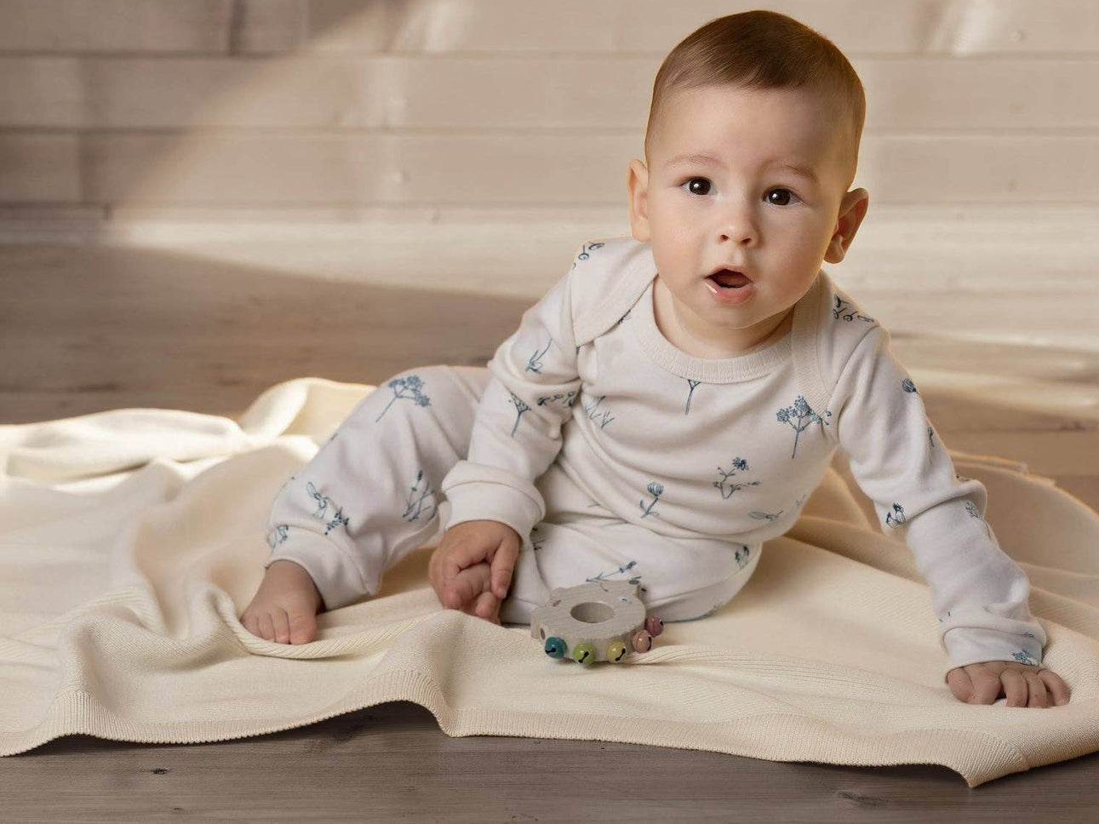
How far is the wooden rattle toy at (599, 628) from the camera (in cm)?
167.1
